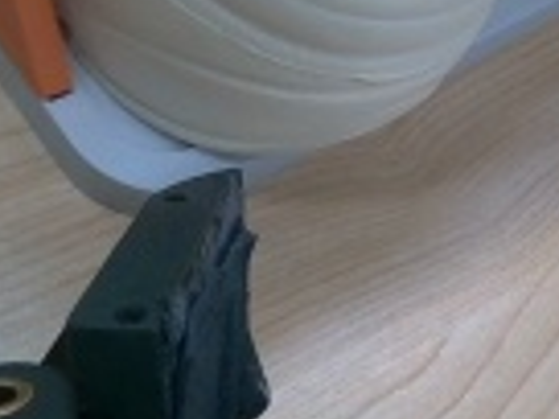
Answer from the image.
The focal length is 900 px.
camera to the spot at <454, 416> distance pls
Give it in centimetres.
~18.6 centimetres.
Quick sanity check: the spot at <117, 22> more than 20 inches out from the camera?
No.
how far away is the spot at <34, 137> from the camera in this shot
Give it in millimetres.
~188 millimetres.
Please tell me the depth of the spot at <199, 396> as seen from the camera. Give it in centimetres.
~8.4 centimetres.
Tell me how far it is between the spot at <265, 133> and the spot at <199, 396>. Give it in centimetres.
~9.3 centimetres.
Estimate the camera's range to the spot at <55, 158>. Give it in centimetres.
~18.5 centimetres.
